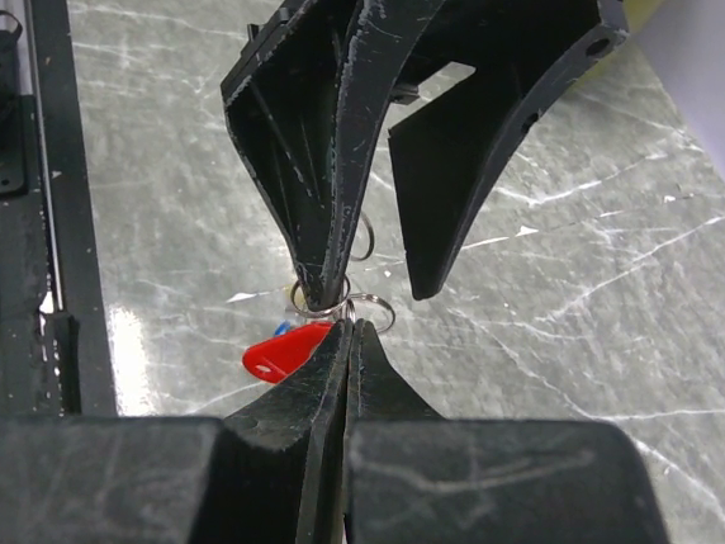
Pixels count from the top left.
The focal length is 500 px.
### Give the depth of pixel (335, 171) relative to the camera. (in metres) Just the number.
0.149

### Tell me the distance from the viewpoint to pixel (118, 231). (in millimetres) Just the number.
464

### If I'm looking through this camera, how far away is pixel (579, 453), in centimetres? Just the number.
3.2

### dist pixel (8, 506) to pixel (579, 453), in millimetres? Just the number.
36

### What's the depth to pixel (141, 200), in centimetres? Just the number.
47.9

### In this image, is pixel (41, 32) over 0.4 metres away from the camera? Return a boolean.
true

